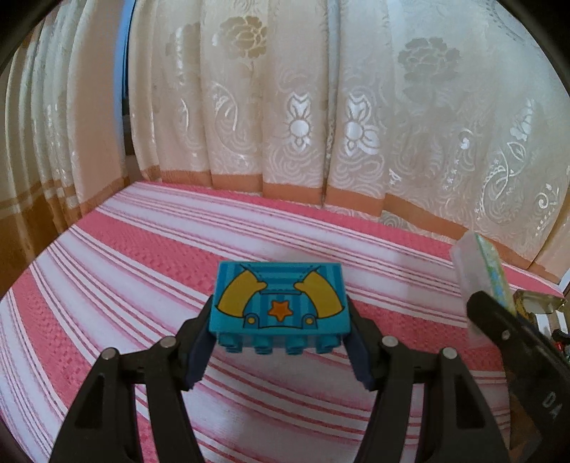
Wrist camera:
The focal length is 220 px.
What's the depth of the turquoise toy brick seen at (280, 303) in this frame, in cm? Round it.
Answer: 10 cm.
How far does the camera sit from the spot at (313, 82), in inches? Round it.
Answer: 8 in.
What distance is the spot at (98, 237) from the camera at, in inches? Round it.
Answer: 9 in.
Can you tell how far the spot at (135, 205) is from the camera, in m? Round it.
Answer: 0.31 m.
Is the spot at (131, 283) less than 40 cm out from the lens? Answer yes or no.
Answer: Yes.
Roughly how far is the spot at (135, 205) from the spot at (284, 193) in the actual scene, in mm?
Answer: 256 mm.
